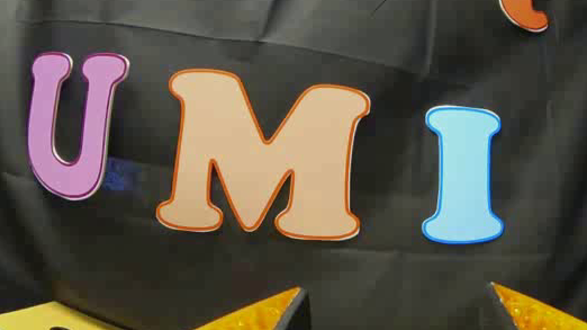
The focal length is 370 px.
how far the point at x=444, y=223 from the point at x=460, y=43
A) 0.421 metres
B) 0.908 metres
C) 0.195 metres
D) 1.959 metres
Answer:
A) 0.421 metres
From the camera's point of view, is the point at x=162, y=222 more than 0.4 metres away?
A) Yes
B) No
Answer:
A) Yes
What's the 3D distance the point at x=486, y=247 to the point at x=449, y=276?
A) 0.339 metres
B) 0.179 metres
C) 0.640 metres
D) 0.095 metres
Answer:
D) 0.095 metres
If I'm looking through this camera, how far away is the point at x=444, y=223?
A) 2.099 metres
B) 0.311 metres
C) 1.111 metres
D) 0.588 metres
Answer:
D) 0.588 metres
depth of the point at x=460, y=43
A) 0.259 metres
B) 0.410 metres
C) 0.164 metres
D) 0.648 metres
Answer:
D) 0.648 metres
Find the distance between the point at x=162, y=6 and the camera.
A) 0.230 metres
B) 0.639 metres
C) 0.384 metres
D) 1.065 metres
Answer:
B) 0.639 metres
